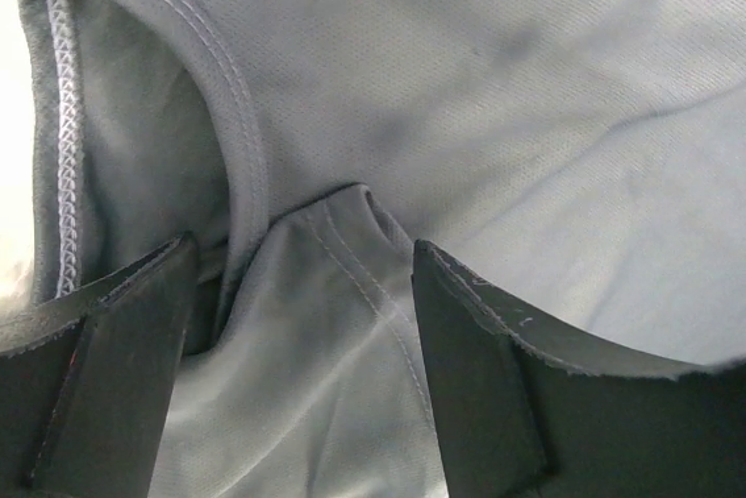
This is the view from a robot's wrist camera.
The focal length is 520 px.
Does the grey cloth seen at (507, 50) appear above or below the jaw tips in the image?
Above.

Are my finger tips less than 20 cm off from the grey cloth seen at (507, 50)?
Yes.

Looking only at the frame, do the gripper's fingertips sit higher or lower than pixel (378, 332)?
Higher.

